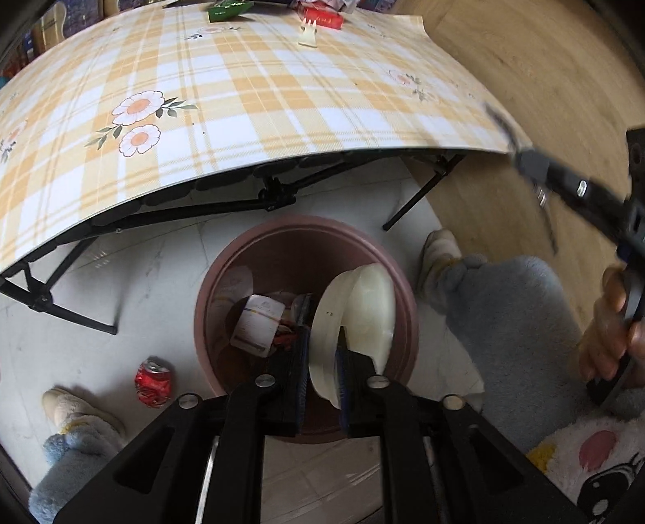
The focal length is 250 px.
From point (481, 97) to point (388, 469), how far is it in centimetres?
58.6

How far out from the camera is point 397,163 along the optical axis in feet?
2.998

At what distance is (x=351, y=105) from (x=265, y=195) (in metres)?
0.191

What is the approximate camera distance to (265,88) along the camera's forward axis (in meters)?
0.144

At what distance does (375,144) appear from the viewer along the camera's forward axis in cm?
15.5

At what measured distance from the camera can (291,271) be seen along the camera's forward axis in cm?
42.2

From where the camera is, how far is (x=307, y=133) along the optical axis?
0.452ft

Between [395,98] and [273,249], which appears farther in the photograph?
[273,249]

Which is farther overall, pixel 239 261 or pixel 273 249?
pixel 273 249

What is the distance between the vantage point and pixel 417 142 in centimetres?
17.5

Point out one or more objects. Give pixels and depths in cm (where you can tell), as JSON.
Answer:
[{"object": "brown trash bin", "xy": [248, 251], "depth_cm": 28.5}, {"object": "white plastic cup", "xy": [369, 308]}, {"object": "crushed red can", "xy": [154, 381], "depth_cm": 40.3}, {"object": "plaid table", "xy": [281, 100], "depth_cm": 14.3}]

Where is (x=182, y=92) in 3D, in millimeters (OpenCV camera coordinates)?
(-94, -117, 122)

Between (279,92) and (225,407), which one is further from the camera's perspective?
(279,92)

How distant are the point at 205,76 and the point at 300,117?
8.6cm

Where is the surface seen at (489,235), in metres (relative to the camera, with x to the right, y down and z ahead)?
(0.553, -0.090, 0.697)

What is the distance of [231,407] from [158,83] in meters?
0.207

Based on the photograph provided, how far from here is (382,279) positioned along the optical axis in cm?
15.6

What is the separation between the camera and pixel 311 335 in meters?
0.115
